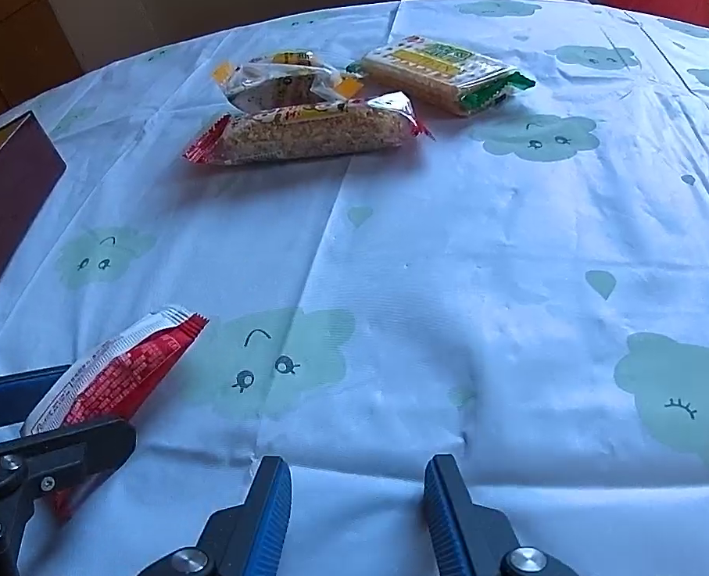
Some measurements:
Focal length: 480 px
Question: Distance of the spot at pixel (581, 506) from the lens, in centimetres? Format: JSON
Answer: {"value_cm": 10.6}

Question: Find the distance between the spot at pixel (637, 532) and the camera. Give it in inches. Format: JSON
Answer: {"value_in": 3.8}

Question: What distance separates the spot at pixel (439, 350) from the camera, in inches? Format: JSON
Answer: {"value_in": 5.8}

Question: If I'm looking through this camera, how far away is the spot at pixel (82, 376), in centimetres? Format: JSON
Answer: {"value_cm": 14.6}

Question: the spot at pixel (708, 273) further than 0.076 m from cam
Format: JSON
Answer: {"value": true}

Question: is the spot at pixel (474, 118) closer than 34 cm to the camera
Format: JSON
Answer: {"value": true}

